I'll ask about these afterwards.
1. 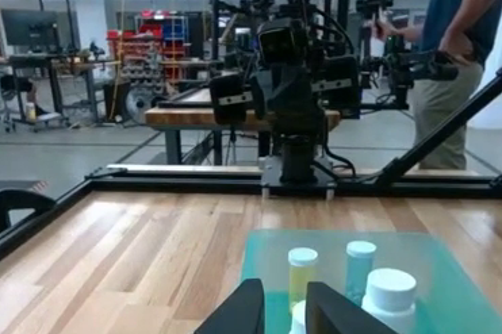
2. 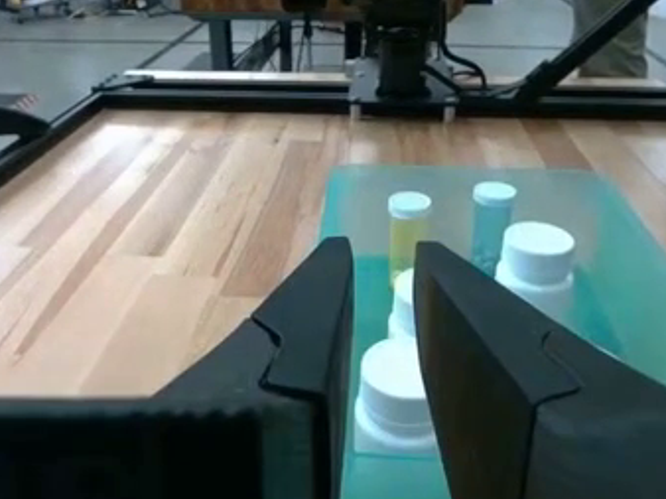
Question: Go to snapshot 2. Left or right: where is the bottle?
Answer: right

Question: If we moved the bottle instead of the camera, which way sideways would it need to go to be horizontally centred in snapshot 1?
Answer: left

